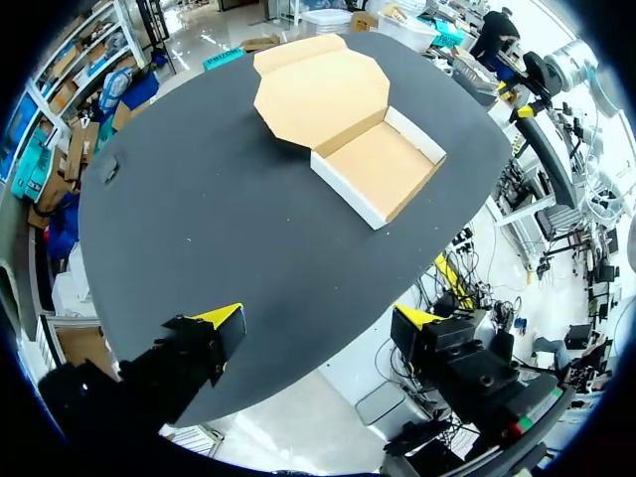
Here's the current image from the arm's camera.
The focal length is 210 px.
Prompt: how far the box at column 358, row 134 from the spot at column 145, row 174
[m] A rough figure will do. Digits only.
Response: 0.41

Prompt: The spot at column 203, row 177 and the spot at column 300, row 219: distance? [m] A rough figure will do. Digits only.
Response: 0.18

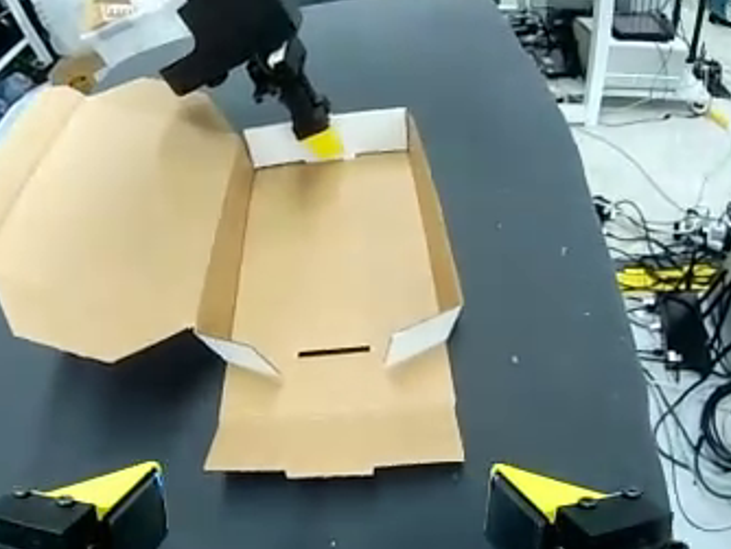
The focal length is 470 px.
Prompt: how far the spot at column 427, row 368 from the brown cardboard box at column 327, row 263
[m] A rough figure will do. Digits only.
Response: 0.11

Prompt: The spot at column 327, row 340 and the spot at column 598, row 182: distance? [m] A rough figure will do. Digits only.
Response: 1.36

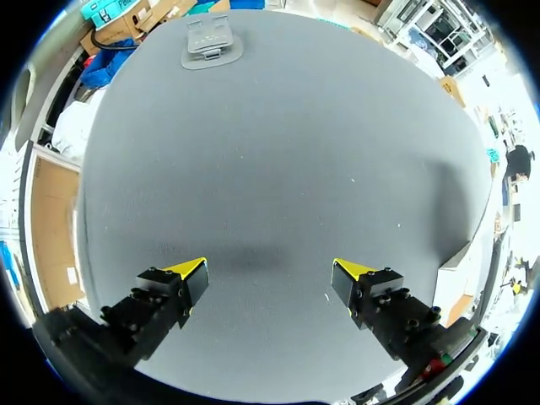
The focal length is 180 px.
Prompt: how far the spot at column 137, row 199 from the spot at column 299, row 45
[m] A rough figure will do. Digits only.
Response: 0.28

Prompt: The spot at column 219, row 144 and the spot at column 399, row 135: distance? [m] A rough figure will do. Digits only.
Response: 0.22

